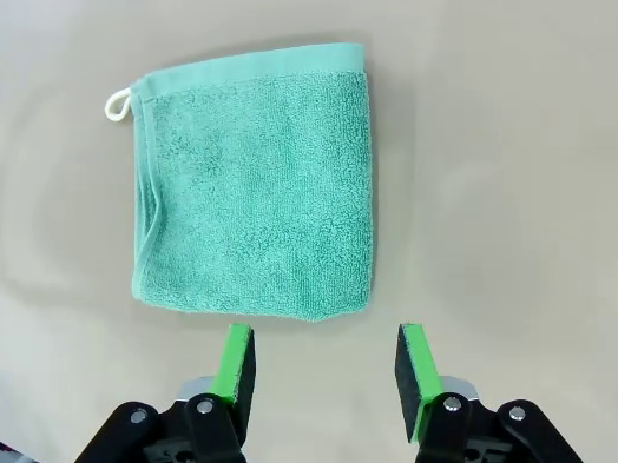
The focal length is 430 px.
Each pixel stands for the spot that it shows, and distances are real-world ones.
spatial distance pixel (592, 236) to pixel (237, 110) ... 0.265 metres
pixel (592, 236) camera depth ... 0.254 metres
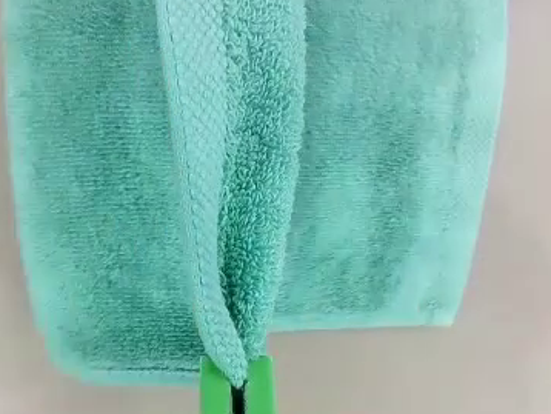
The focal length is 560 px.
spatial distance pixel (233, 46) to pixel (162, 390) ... 0.165 metres
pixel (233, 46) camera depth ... 0.124 metres
